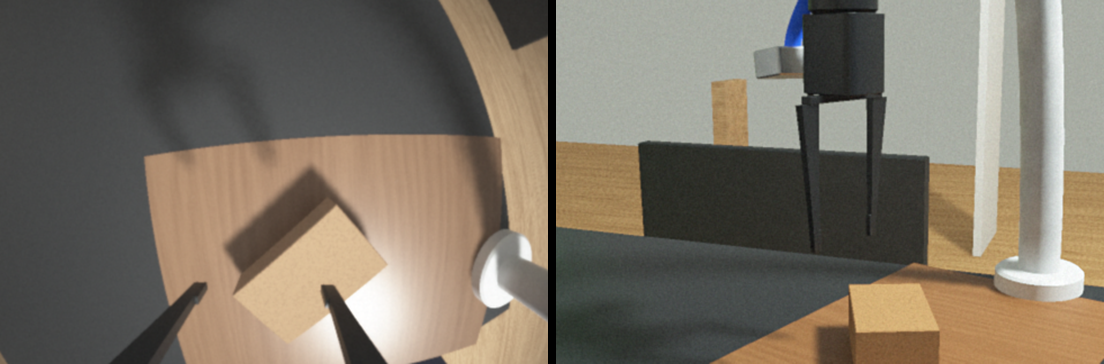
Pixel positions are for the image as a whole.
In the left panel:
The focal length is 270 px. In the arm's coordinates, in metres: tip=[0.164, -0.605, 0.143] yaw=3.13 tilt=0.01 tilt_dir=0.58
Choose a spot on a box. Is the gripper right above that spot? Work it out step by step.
Box: at (305, 269)
Spot straight below the gripper: (272, 237)
Error right in the image ≈ 0.026 m
Error up in the image ≈ -0.013 m
Image right, in the arm's axes = (cos(yaw), sin(yaw)) = (cos(3.13), sin(3.13)) = (-1.000, 0.012)
Image up, in the arm's axes = (-sin(yaw), cos(yaw)) = (-0.012, -1.000)
Move = error right * image right + error up * image up = 0.026 * (-1.000, 0.012) + (-0.013) * (-0.012, -1.000) = (-0.026, 0.013) m
Target = tip + move = (0.164, -0.605) + (-0.026, 0.013) = (0.138, -0.592) m
Distance to move = sqrt((-0.026)^2 + 0.013^2) = 0.029 m
Lined up (within 0.02 m)? 0.029 >= 0.02, so no
